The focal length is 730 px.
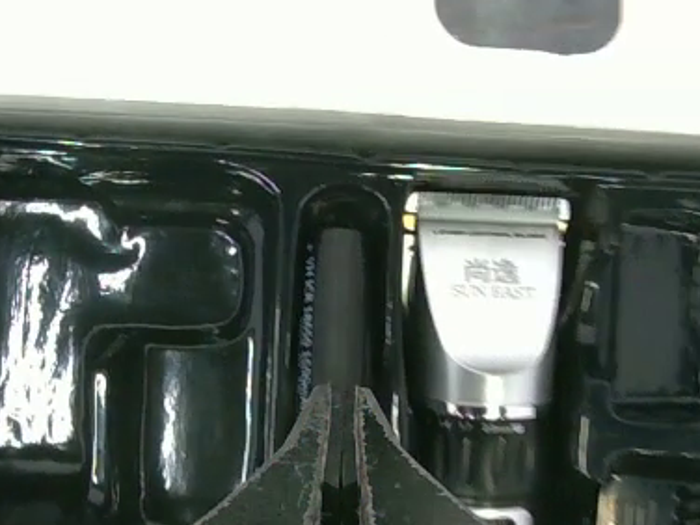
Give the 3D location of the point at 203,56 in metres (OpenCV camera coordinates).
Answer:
(-0.033, -0.047, 0.169)

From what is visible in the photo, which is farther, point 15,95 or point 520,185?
point 520,185

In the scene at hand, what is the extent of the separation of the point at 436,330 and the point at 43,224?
0.118m

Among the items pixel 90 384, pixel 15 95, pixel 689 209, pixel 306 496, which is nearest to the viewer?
pixel 306 496

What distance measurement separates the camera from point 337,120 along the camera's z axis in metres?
0.175

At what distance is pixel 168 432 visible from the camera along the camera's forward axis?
0.673ft

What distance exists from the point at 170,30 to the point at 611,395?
13.9 centimetres

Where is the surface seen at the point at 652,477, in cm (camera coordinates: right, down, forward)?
(7.8, 5.5, 18.3)

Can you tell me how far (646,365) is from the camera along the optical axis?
184 millimetres

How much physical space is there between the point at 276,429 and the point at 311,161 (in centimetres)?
6.6

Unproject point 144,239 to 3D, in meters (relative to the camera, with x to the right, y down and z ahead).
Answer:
(-0.060, -0.007, 0.213)

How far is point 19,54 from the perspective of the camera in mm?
167

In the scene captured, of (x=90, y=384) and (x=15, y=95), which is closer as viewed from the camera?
(x=15, y=95)

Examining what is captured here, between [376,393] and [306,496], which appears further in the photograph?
[376,393]

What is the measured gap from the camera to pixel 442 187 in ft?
0.611

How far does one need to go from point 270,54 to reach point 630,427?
0.127 meters

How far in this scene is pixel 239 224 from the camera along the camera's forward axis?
212 mm

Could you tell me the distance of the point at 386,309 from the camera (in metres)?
0.182

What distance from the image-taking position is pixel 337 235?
179 mm

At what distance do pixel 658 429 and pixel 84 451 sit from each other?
0.512 feet

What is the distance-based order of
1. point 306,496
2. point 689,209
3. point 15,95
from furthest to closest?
1. point 689,209
2. point 15,95
3. point 306,496

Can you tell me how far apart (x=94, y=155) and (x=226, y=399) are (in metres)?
0.075

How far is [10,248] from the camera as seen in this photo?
0.210 m
